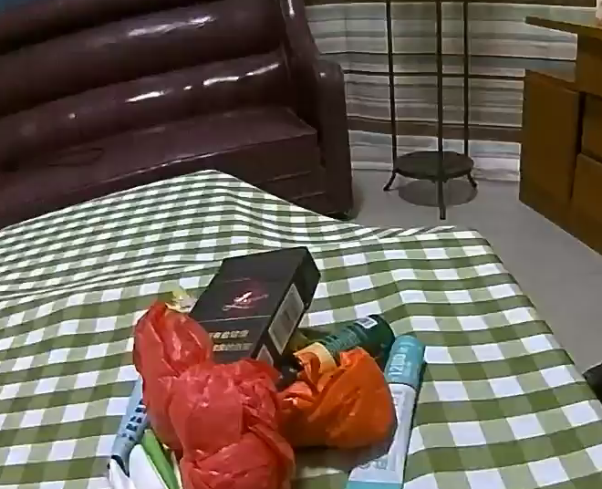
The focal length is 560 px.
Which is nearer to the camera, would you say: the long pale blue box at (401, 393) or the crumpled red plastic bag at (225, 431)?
crumpled red plastic bag
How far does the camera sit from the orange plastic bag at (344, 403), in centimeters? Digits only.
19.2
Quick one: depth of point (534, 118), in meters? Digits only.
1.614
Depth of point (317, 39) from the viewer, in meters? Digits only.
2.180
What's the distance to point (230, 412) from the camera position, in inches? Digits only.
6.6
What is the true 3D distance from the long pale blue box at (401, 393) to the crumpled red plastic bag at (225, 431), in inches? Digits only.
3.1
